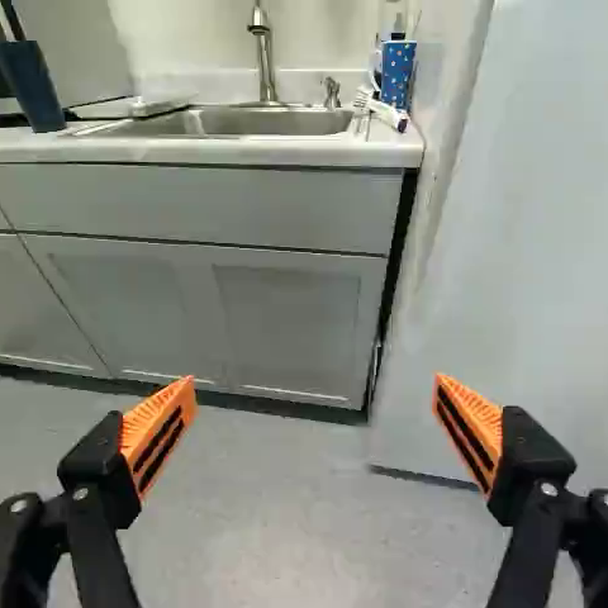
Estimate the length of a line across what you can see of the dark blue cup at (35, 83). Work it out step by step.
Physical size ≈ 8.1 cm
Endpoints: (13, 92), (51, 78)
Size in pixels = √((51 - 13)² + (92 - 78)²) = 40 px
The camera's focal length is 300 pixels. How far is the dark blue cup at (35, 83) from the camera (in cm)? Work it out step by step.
Depth = focal length · physical size / size in pixels = 300 · 8.1 / 40 = 60.8 cm
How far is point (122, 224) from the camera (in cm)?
66.5
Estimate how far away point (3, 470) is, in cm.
89.1
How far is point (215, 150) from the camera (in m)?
0.528
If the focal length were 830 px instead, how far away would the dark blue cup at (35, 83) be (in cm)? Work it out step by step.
Depth = focal length · physical size / size in pixels = 830 · 8.1 / 40 = 168.1 cm
